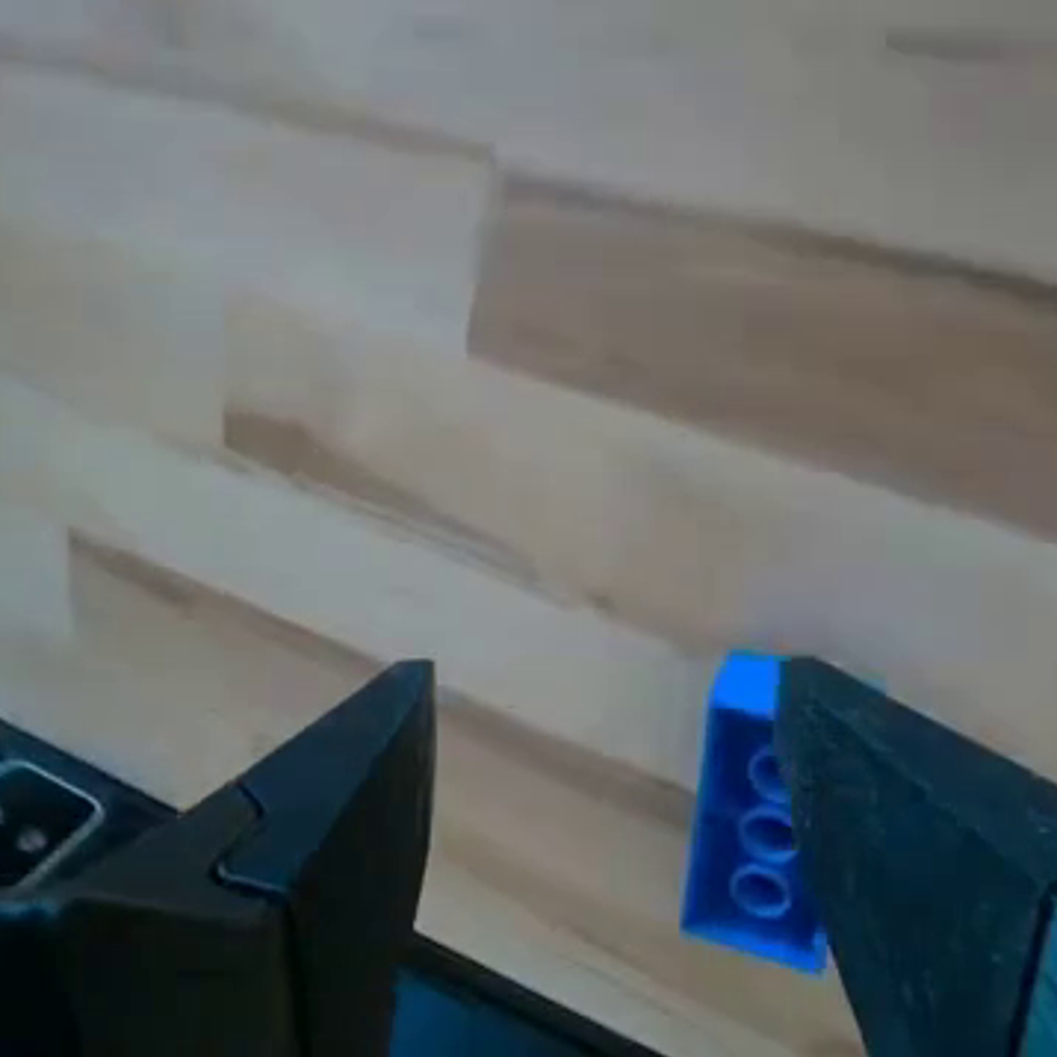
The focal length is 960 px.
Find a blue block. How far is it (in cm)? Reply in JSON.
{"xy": [751, 845], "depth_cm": 20.3}
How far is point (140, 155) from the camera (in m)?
0.222
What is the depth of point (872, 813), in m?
0.081
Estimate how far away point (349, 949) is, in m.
0.071
